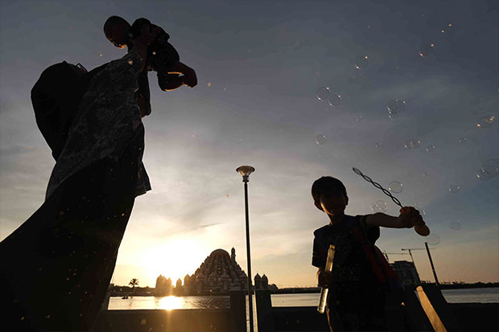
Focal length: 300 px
Which of the bubble wand @ <417, 228> or the child's t-shirt is the shorter distance from the camera?
The bubble wand.
Work out which of the point at <31, 238> and the point at <74, 113> is closer to the camera.
The point at <31, 238>.
Estimate how far from the lens the point at <92, 237> is. (in centimetres)
67.3 cm.
What's the camera's distance to the point at <369, 268> (centimetres)?
125.9 cm.
distance from the bubble wand @ <417, 228> to the child's t-shirt @ <349, 265> (centimetres)?
33.8 cm.
Next, the distance between the point at <92, 237> and the point at <74, 113>. (in centimetres)
36.4 cm.
